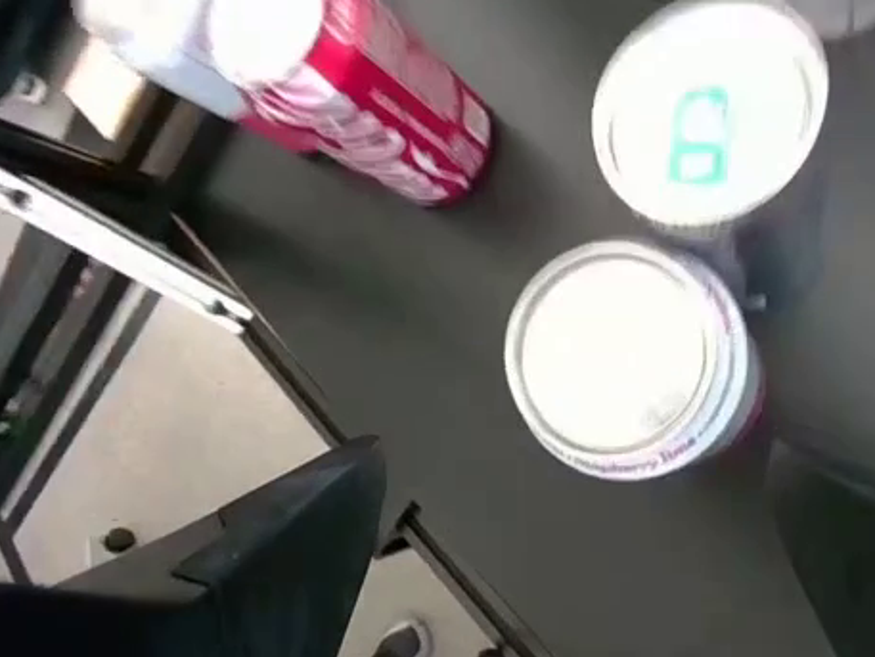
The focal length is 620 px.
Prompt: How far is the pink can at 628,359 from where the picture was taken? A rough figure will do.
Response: 0.16 m.

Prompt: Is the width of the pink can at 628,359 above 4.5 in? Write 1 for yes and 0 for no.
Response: 0

